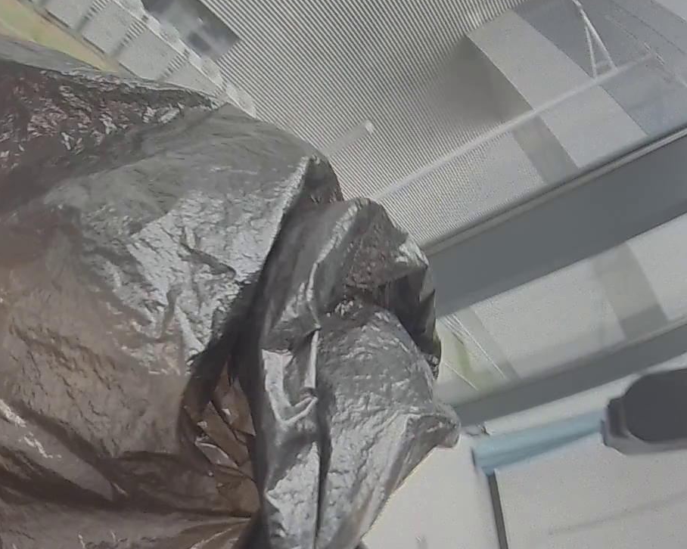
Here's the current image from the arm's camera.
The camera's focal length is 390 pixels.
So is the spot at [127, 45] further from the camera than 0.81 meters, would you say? No.
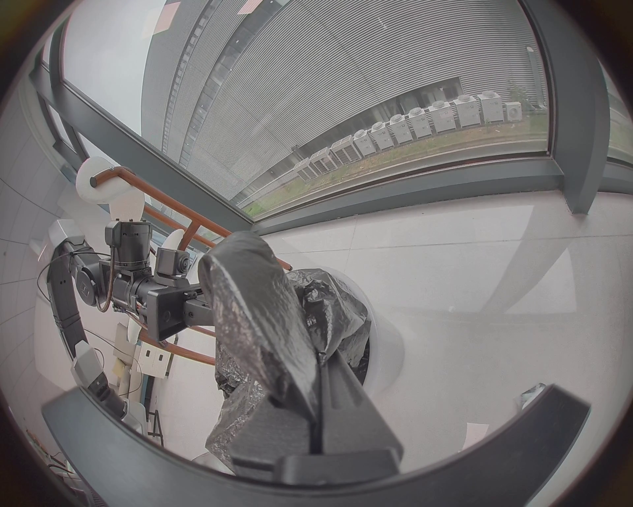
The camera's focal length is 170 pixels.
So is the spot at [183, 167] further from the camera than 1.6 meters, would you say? No.
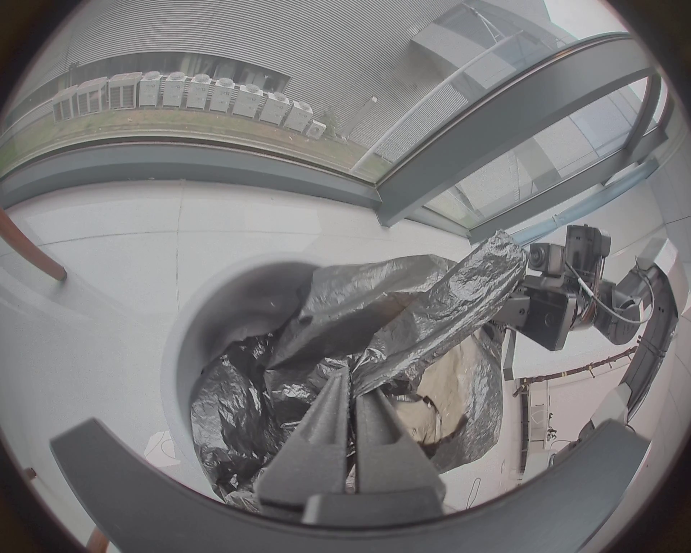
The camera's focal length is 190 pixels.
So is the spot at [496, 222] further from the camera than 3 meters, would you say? No.
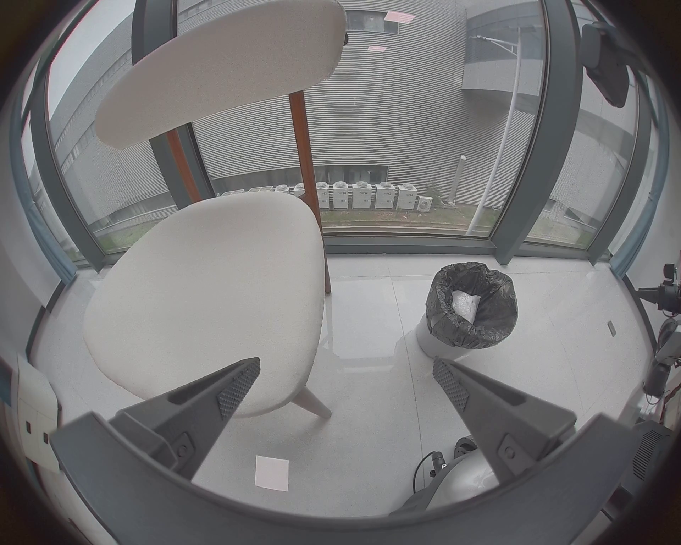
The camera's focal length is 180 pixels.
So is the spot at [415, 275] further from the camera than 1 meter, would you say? No.
